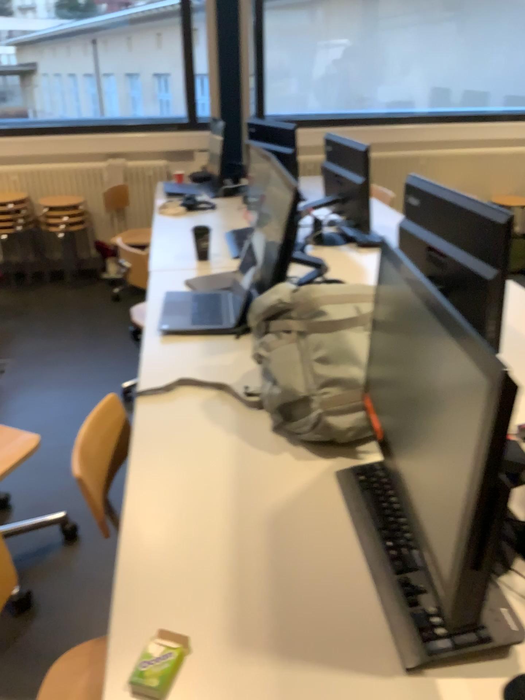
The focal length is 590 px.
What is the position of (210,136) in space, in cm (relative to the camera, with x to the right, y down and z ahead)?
(-40, -162, 464)

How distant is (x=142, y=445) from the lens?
133cm

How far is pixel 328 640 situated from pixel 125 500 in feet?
1.63

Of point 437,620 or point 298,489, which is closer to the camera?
point 437,620

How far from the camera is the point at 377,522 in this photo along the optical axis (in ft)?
3.48

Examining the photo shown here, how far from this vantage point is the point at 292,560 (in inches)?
39.7

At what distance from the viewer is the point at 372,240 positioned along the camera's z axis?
265 cm

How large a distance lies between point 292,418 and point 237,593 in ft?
1.50

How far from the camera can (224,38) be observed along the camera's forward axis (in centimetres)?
430

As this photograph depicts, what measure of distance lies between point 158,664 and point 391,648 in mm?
333

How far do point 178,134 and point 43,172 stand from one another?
42.2 inches

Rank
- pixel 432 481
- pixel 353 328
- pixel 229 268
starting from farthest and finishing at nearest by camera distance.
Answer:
pixel 229 268
pixel 353 328
pixel 432 481

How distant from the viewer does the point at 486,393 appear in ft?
2.21

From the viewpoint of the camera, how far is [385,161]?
4.87 meters

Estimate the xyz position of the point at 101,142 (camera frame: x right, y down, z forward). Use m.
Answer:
(-1.24, -1.54, 4.54)

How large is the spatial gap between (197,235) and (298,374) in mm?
1501

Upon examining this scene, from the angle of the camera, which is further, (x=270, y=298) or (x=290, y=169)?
(x=290, y=169)

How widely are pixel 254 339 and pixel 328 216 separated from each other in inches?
77.0

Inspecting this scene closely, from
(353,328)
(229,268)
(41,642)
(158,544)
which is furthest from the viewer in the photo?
(229,268)

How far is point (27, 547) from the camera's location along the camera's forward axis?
6.40 ft

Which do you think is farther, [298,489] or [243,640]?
[298,489]

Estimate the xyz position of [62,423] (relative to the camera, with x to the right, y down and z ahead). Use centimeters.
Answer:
(-93, 38, 275)

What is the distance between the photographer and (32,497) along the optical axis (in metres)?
2.31
